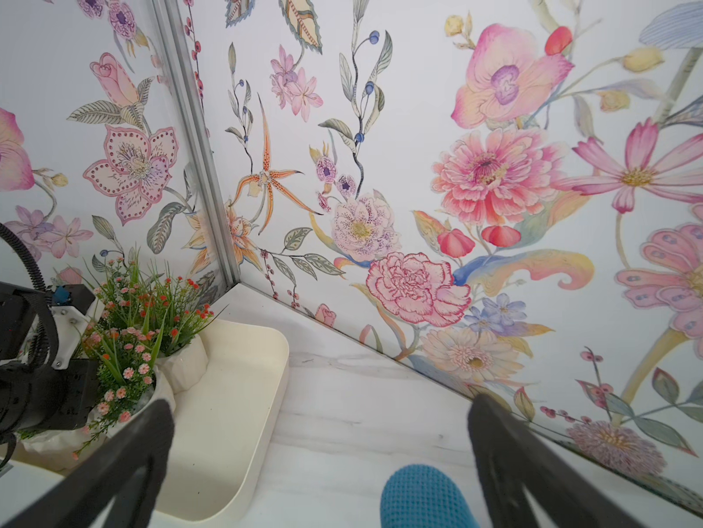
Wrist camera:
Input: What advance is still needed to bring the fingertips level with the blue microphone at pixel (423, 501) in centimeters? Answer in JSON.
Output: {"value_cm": 1.0}
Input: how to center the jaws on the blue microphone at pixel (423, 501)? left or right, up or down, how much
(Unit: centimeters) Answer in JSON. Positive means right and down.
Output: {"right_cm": 4.8, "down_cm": 6.4}
